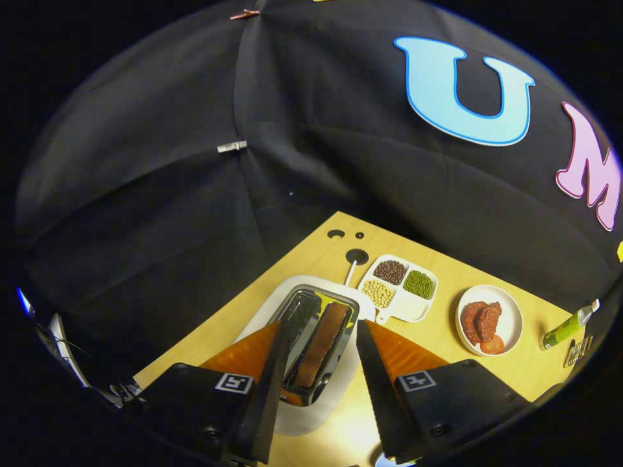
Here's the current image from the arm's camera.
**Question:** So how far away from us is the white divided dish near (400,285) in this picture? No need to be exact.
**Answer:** 40cm

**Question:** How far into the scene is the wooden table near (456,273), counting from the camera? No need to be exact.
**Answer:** 43cm

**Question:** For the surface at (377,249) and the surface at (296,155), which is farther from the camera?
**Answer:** the surface at (296,155)

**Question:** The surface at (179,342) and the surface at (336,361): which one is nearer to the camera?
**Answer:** the surface at (336,361)

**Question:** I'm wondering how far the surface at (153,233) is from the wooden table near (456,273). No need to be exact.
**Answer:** 87cm

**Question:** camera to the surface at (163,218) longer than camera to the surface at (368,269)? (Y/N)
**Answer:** Y

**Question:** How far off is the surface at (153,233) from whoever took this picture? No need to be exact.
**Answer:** 53cm

